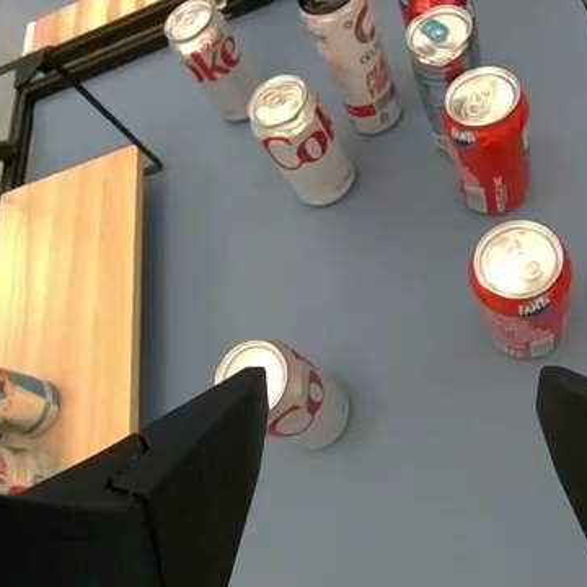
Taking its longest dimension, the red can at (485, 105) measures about 4.8 inches.
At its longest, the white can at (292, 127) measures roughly 5.1 inches.
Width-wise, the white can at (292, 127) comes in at 2.5 inches.
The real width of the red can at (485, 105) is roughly 2.3 inches.
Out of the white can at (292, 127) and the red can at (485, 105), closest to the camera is the red can.
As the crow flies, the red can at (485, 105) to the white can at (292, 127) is 6.3 inches.
